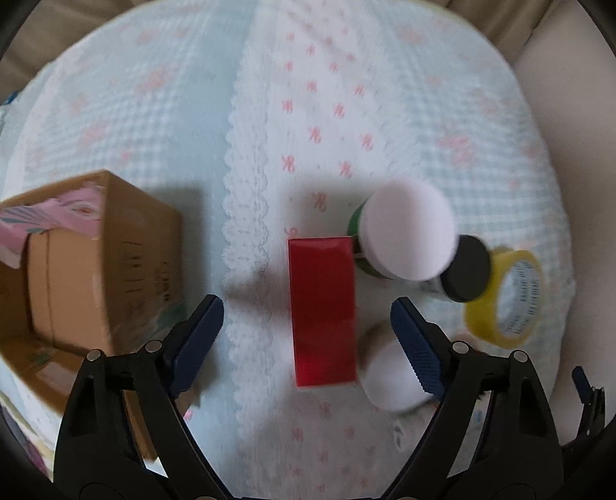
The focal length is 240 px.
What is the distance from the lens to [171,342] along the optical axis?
7.0cm

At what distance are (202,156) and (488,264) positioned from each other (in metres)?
0.23

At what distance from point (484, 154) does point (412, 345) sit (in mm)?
227

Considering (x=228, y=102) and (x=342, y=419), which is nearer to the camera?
(x=342, y=419)

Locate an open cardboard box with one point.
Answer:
(116, 246)

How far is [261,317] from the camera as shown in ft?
0.51

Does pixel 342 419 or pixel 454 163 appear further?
pixel 454 163

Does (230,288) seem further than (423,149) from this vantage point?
No

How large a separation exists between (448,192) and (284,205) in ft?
0.46

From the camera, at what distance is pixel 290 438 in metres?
0.14

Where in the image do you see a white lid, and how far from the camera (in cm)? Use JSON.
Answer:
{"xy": [408, 231], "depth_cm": 12.2}

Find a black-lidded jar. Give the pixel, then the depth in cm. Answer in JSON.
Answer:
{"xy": [464, 269], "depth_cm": 13.1}

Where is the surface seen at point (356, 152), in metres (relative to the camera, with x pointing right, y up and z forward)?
(0.039, 0.069, 0.179)

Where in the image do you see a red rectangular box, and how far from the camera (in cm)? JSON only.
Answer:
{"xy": [322, 308], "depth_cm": 10.6}

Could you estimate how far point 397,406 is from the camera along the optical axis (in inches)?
5.21

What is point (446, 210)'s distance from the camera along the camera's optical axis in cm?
12.6

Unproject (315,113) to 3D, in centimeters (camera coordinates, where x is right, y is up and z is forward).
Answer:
(0.6, 10.6, 18.2)

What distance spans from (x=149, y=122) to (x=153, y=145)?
0.107ft

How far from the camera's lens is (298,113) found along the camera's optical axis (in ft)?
0.59

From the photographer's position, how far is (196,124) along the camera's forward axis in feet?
0.57

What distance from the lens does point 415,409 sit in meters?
0.15
